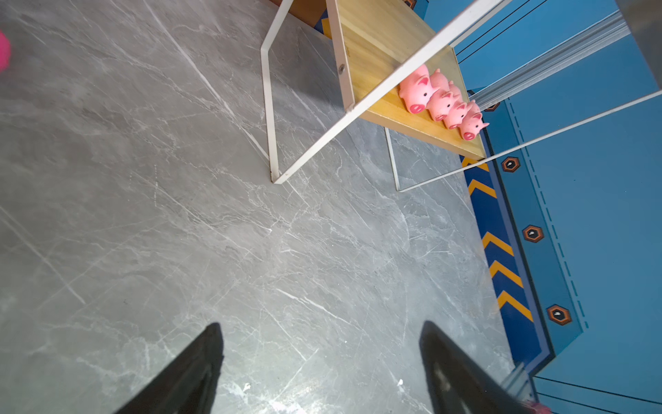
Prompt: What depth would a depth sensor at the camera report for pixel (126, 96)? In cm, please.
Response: 23.3 centimetres.

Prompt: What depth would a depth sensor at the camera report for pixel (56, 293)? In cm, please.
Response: 17.4 centimetres.

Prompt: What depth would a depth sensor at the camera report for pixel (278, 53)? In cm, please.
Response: 37.6 centimetres.

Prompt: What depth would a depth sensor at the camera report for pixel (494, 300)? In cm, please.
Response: 64.0 centimetres.

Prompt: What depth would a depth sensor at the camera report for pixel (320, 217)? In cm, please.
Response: 34.4 centimetres.

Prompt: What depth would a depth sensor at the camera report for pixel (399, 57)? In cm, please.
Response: 26.1 centimetres.

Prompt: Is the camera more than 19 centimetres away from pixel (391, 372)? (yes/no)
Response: Yes.

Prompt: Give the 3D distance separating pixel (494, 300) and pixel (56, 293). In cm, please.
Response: 84.0 centimetres.

